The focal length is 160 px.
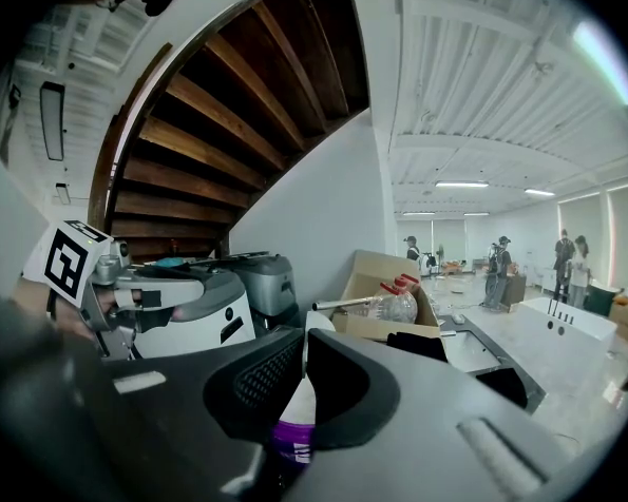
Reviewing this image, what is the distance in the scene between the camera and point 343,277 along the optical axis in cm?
144.7

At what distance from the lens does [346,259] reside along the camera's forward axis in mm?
1428

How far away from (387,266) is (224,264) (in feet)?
4.100

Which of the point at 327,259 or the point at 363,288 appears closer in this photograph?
the point at 363,288

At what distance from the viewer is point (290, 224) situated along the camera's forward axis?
153.2cm

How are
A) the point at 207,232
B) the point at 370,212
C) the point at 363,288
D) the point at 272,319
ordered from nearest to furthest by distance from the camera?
the point at 272,319 → the point at 363,288 → the point at 370,212 → the point at 207,232

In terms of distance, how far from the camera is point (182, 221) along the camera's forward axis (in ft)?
4.170

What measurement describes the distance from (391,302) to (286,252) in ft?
3.604

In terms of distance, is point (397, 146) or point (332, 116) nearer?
point (332, 116)

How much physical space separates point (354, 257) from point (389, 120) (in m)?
1.380

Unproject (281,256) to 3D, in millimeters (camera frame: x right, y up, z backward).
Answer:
(-254, -45, -1221)

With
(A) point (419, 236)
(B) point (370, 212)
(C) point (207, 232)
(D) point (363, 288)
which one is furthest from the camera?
(A) point (419, 236)

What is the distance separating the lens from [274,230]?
5.201 feet

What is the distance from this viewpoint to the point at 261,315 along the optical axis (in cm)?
101.4

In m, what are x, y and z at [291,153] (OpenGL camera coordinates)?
(-0.210, 0.945, -1.394)

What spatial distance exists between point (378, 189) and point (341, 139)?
1.938 feet

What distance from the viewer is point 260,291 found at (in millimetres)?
1013

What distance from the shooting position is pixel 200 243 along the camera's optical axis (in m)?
1.660

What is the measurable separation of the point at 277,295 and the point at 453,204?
4.874m

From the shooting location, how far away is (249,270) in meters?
1.014

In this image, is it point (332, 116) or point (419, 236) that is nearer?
point (332, 116)

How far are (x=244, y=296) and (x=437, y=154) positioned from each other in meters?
3.075

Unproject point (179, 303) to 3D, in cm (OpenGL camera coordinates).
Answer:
(-15.3, -6.0, -14.5)
